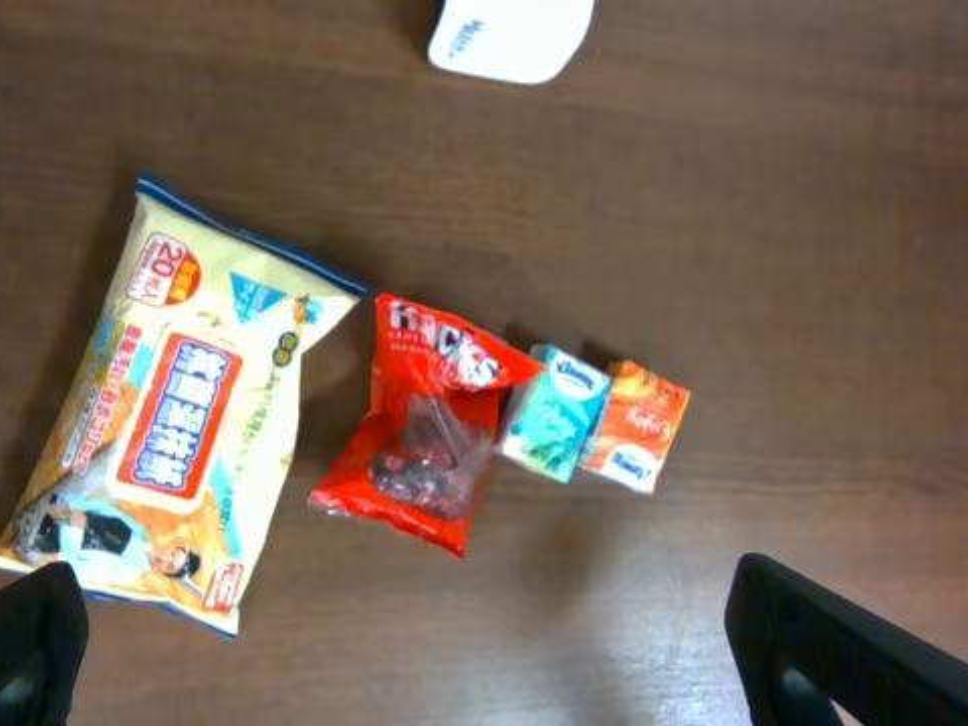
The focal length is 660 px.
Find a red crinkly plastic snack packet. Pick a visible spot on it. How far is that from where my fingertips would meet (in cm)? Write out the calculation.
Where the fingertips would meet: at (405, 596), depth ≈ 9.5 cm
Red crinkly plastic snack packet: at (402, 480), depth ≈ 36.5 cm
Forward = object depth - fingertip depth = 36.5 - 9.5 = 27.0 cm
Right of the fingertips ≈ -0.4 cm
Down from the fingertips ≈ 3.1 cm
Total distance = sqrt(forward^2 + right^2 + down^2) = sqrt(27.0^2 + (-0.4)^2 + 3.1^2) = 27.2 cm
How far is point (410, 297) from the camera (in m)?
0.419
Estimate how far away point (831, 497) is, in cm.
49.8
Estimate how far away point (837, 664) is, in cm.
7.2
